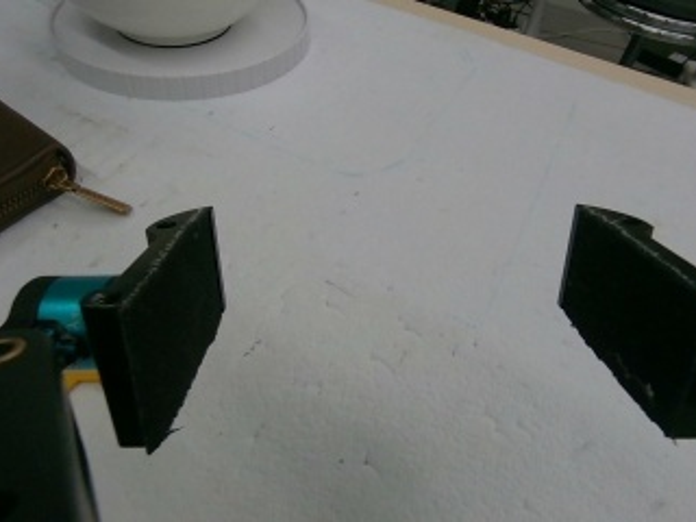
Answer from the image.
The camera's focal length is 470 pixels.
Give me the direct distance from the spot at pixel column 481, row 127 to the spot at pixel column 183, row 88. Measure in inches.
6.9
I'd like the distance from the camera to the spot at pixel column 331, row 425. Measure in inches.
6.3
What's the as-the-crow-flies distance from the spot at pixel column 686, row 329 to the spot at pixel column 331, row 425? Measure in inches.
4.5
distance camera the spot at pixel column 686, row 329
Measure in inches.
2.9
